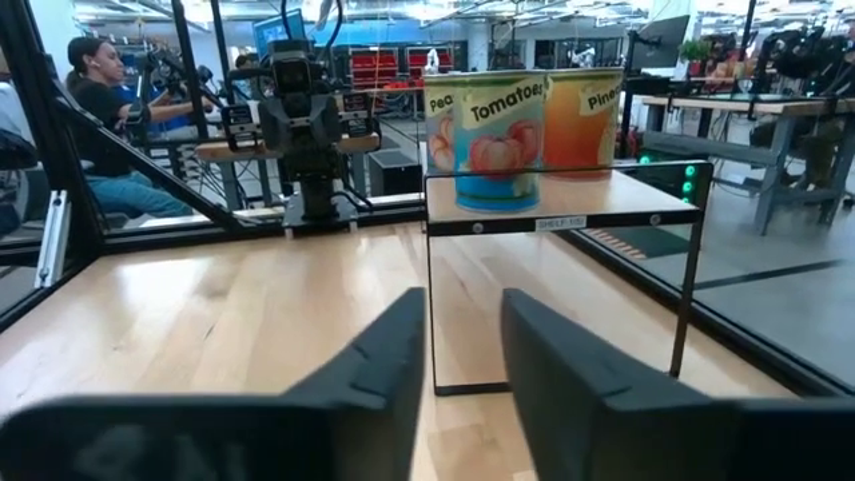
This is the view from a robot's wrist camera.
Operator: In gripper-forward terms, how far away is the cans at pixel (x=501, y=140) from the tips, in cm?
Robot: 21.4 centimetres
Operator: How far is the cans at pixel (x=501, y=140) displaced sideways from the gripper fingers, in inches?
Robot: Right: 1.6 inches
